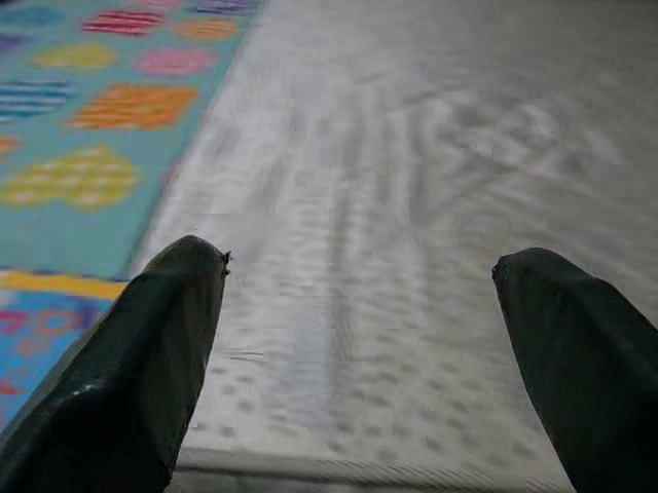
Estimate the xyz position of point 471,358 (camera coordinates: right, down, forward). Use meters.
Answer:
(0.097, 0.078, 0.288)

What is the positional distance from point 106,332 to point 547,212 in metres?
0.44

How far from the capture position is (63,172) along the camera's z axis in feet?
1.41

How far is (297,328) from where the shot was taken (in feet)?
0.98

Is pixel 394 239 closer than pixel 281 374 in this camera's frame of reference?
No

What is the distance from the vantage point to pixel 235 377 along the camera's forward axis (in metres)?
0.27

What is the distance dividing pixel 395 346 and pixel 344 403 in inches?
2.18

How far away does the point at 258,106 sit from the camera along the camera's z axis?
56.6 centimetres

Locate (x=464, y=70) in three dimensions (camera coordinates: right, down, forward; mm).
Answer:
(228, -293, 709)

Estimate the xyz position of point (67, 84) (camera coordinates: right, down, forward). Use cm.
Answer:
(-36.6, -22.3, 59.0)

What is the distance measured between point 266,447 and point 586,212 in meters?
0.38

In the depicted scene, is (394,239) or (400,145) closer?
(394,239)

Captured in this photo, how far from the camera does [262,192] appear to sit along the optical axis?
0.42 metres

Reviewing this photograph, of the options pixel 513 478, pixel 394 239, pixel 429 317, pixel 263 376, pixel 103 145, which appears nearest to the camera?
pixel 513 478

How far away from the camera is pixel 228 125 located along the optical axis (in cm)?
52.2

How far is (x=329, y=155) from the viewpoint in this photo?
1.563ft

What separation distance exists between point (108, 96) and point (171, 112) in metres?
0.10

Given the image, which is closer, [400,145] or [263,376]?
[263,376]

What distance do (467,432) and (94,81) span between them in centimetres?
64.7

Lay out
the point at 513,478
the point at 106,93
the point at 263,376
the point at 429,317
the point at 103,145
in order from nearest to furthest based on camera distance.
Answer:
the point at 513,478, the point at 263,376, the point at 429,317, the point at 103,145, the point at 106,93

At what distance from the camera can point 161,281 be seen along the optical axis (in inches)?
2.88

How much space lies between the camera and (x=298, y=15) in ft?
2.94

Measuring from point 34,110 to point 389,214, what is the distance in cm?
46.8
